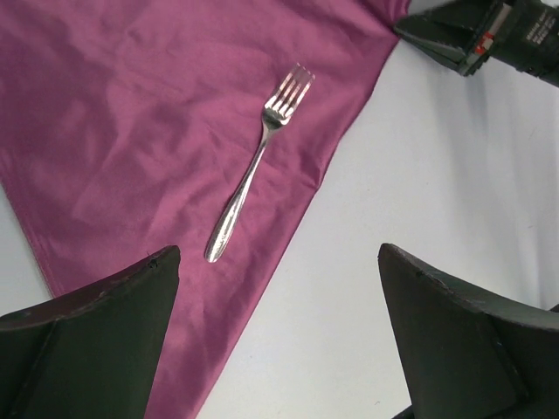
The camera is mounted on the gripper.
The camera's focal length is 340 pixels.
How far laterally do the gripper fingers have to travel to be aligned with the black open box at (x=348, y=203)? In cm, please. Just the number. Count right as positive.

not found

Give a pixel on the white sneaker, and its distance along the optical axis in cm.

not in the image

Where in the image do you see a napkin, and how far from the camera (in cm)?

(x=131, y=131), 26.7 centimeters

